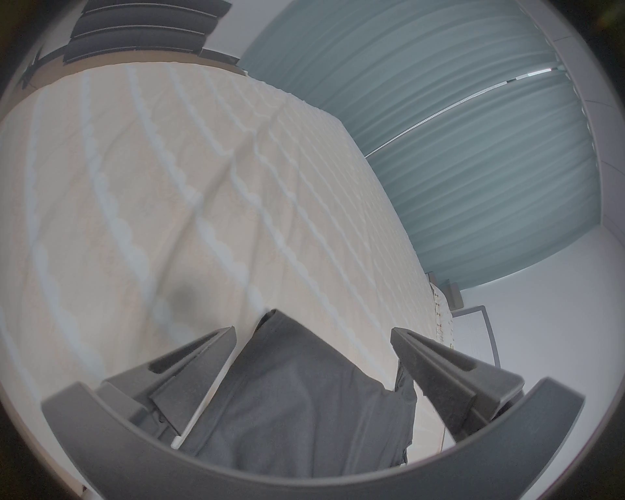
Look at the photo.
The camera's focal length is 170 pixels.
What distance separates the spot at pixel (358, 282) from the spot at pixel (322, 205)?
(a) 97 mm (b) 170 mm
(b)

Between the spot at pixel (396, 193) and the spot at pixel (419, 255), which is further from where the shot was taken?
(a) the spot at pixel (419, 255) (b) the spot at pixel (396, 193)
(a)

How far back from the lens is the spot at pixel (358, 282)?
(a) 329 mm (b) 154 mm (c) 72 mm (d) 707 mm
(a)

How far apart are the spot at pixel (214, 203) and the spot at pixel (447, 199) in real space, point to point?
(a) 1639 mm (b) 2475 mm (c) 719 mm (d) 1086 mm
(a)

Which is closer: the spot at pixel (209, 375), the spot at pixel (322, 205)?
(a) the spot at pixel (209, 375) (b) the spot at pixel (322, 205)
(a)

Please report the distance between the lens and the spot at pixel (447, 199).
(a) 2368 mm (b) 1147 mm (c) 556 mm
(b)

Need depth of the spot at pixel (214, 203) from the camera.
(a) 76 mm (b) 112 mm (c) 164 mm
(c)

How much is the distance from the spot at pixel (419, 255) to the spot at pixel (209, 375)?
(a) 1877 mm (b) 1179 mm (c) 741 mm
(a)

